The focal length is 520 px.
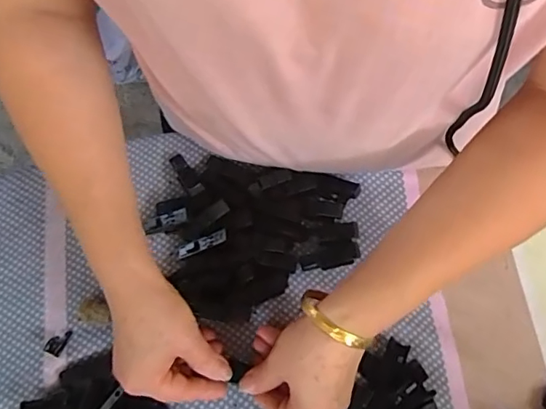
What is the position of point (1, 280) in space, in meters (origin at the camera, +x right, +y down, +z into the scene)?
(-0.240, 0.066, 0.471)

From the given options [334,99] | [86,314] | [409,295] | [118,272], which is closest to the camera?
[334,99]

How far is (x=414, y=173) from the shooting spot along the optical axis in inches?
18.26

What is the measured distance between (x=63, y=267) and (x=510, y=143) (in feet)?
1.22

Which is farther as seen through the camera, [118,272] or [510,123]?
[118,272]

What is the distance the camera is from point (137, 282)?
1.195 feet

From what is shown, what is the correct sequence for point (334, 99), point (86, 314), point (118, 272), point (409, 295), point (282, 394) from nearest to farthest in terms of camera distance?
point (334, 99) → point (409, 295) → point (118, 272) → point (282, 394) → point (86, 314)

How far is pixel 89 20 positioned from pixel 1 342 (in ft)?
0.93

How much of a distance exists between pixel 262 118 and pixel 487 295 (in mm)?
263

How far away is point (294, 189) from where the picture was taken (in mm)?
453

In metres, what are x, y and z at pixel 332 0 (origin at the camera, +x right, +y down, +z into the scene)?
(0.025, -0.084, 0.207)

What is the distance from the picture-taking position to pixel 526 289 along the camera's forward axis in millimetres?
444

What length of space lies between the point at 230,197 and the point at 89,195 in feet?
0.43

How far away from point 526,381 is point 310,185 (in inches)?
9.32

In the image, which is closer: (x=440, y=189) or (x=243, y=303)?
(x=440, y=189)

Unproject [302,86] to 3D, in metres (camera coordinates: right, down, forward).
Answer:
(0.016, -0.062, 0.268)

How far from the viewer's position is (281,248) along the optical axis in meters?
0.45

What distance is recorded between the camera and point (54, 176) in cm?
35.3

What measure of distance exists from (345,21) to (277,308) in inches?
11.24

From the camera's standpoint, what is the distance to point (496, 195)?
30.7 cm

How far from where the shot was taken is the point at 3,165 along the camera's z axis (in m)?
1.39

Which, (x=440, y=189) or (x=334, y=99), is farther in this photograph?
(x=440, y=189)

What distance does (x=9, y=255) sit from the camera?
0.48m
